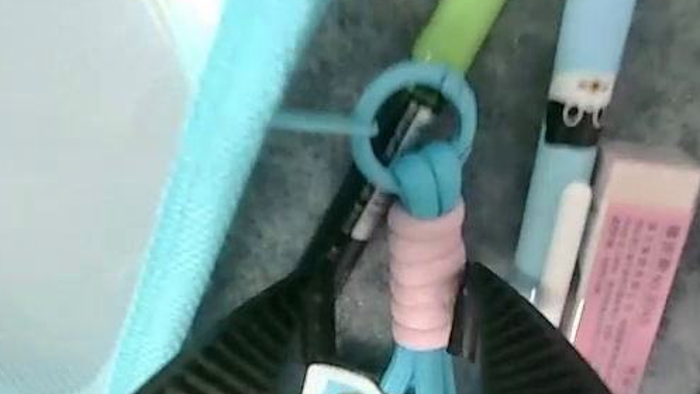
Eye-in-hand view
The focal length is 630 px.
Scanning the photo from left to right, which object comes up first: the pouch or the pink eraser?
The pouch.
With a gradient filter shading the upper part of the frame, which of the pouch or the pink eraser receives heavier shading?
The pouch.
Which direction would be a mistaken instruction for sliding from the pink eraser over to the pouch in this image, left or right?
Right.
